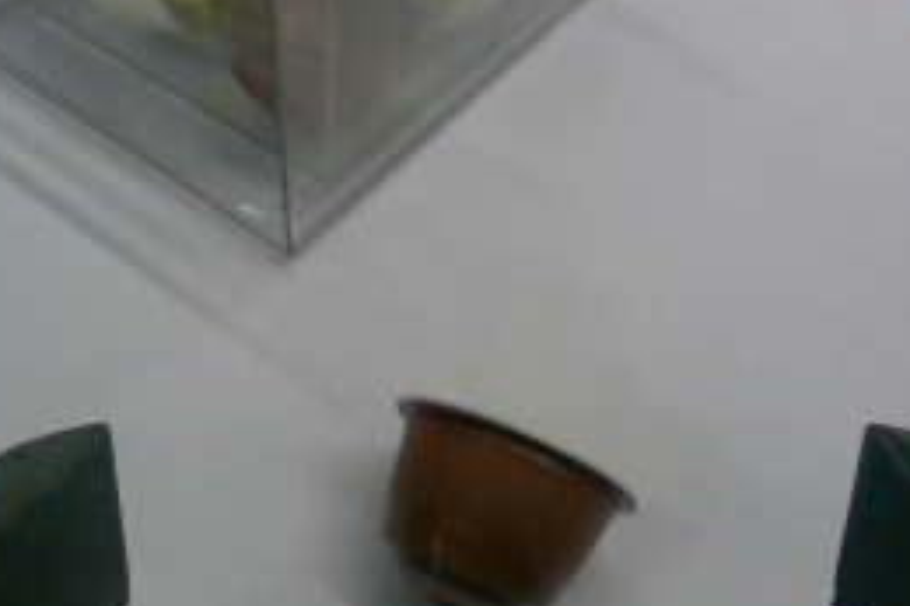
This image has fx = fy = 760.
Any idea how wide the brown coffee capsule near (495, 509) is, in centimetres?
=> 4 cm
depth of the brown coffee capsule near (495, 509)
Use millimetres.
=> 141 mm
